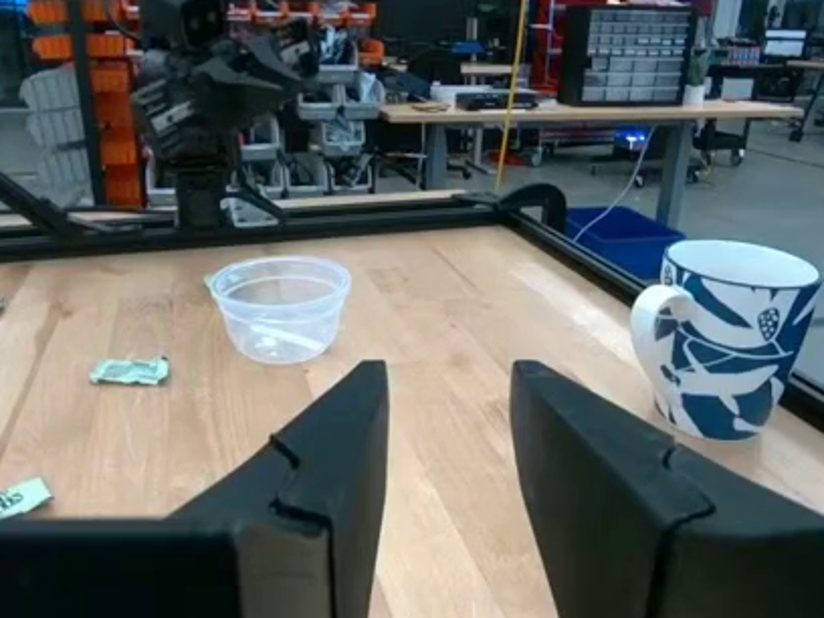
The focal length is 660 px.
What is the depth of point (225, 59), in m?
0.554
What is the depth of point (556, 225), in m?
0.819
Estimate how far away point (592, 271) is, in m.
0.655
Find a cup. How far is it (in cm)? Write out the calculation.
Pixel: (724, 318)
Edge pixels: (637, 302), (792, 365)
Span in pixels = √((792 − 637)² + (365 − 302)²) = 167 px
True span ≈ 9.8 cm
Depth = focal length × true span ÷ span in pixels = 660 × 9.8 ÷ 167 = 38.7 cm
